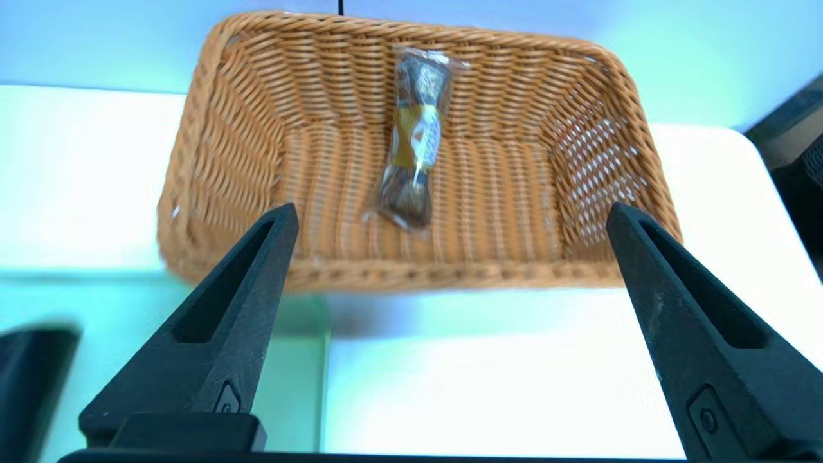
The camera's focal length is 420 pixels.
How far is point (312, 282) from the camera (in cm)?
20.7
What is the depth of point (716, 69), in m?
0.356
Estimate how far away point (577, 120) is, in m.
0.329
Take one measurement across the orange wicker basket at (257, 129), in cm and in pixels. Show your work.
Physical size ≈ 29.1 cm
Edge pixels: (175, 144), (663, 177)
Apparent size = √((663 − 175)² + (177 − 144)²) = 489 px
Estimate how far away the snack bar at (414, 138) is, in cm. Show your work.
Physical size ≈ 12.8 cm
Edge pixels: (394, 222), (435, 51)
Apparent size = √((435 − 394)² + (222 − 51)²) = 176 px
Distance from the camera = focal length × physical size / apparent size = 420 × 12.8 / 176 = 30.5 cm
